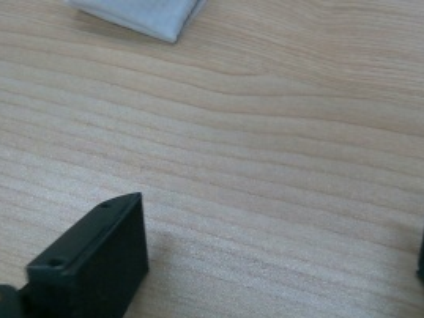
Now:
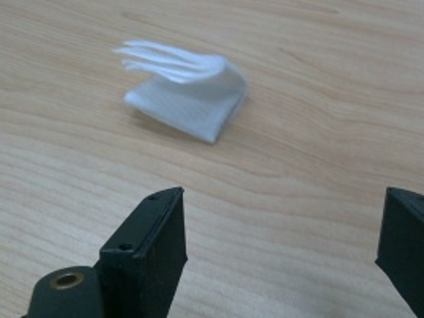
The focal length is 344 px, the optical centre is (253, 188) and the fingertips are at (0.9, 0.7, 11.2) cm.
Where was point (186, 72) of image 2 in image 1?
out of view
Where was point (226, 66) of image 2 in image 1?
out of view
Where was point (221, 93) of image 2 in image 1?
out of view
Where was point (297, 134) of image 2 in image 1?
[276, 26]
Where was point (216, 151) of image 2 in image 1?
[179, 52]
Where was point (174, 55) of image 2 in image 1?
out of view
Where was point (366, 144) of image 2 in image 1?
[361, 32]
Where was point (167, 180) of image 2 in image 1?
[120, 87]
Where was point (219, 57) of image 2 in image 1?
out of view
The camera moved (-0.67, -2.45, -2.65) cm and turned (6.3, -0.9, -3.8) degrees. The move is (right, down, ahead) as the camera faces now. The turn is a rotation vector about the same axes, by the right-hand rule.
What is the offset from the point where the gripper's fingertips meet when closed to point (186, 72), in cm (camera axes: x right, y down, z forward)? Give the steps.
Match in image 1: out of view, so can't triangulate
Depth ≈ 15.5 cm
Right of the camera = (x - centre x) × depth / focal length = (186 - 253) × 15.5 / 344 = -3.0 cm
Down from the camera = (y - centre y) × depth / focal length = (72 - 188) × 15.5 / 344 = -5.2 cm
Offset = (right, down, depth) - fingertips = (-3.0, -5.2, 15.5) - (0.9, 0.7, 11.2) = (-3.9, -5.9, 4.3) cm
Between the fingers? no
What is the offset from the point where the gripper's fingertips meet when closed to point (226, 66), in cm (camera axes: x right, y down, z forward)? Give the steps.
Match in image 1: out of view, so can't triangulate
Depth ≈ 15.6 cm
Right of the camera = (x - centre x) × depth / focal length = (226 - 253) × 15.6 / 344 = -1.2 cm
Down from the camera = (y - centre y) × depth / focal length = (66 - 188) × 15.6 / 344 = -5.5 cm
Offset = (right, down, depth) - fingertips = (-1.2, -5.5, 15.6) - (0.9, 0.7, 11.2) = (-2.1, -6.2, 4.4) cm
Between the fingers? no
